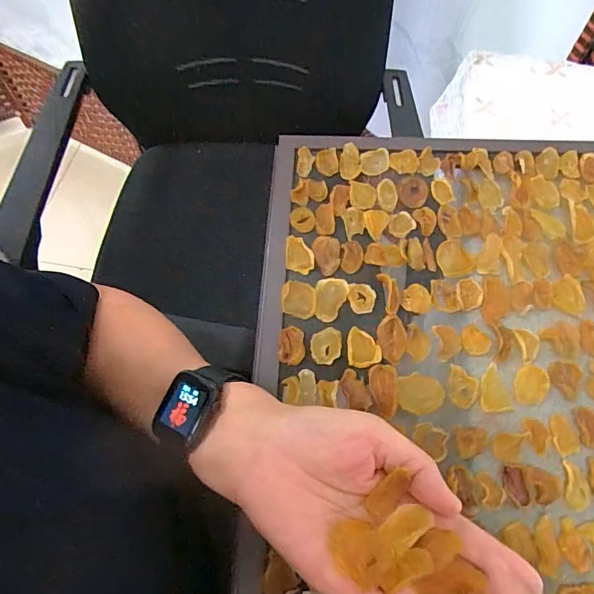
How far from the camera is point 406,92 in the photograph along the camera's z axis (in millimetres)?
747

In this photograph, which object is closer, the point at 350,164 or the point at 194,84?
the point at 350,164

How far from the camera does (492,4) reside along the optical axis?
736mm

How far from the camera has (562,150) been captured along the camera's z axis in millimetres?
440

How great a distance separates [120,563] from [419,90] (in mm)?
921

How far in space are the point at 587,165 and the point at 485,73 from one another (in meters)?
0.18

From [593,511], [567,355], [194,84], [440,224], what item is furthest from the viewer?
[194,84]

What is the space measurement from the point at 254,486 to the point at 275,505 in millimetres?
15

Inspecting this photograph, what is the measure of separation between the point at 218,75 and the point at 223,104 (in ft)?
0.28

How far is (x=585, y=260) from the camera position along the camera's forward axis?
39.5 cm

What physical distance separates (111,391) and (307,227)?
0.701 ft

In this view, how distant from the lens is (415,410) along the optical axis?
13.24 inches

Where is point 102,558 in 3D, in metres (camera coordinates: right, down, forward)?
(-0.137, 0.184, 0.320)

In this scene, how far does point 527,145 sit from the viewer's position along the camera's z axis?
45.1cm

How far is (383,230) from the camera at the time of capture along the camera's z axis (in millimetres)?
413

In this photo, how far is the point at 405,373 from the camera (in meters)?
0.35

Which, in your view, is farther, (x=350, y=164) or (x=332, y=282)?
(x=350, y=164)

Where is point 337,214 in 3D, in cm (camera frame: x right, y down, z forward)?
(3.7, -7.6, 42.1)

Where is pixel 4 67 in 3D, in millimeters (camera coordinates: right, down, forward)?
(-791, -620, 1241)

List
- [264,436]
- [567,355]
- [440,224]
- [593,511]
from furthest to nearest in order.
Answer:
[440,224]
[567,355]
[593,511]
[264,436]

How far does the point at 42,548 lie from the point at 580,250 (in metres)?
0.48

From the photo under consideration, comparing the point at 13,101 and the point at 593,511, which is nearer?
the point at 593,511

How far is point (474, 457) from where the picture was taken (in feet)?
1.07
